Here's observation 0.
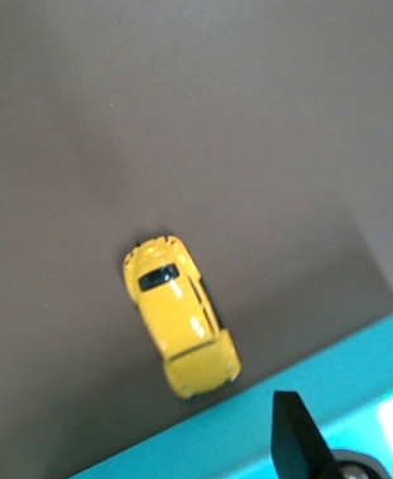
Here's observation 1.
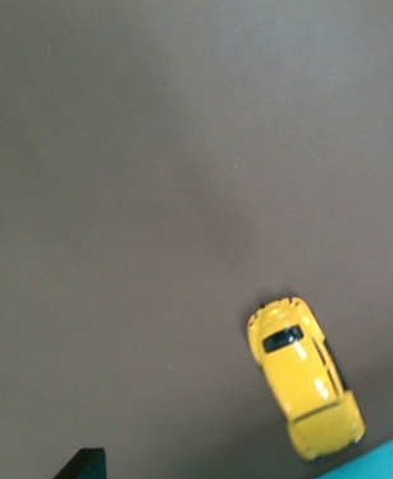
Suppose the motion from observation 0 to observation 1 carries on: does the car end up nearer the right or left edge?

Right

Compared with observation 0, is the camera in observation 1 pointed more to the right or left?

Left

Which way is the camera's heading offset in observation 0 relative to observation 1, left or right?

Right

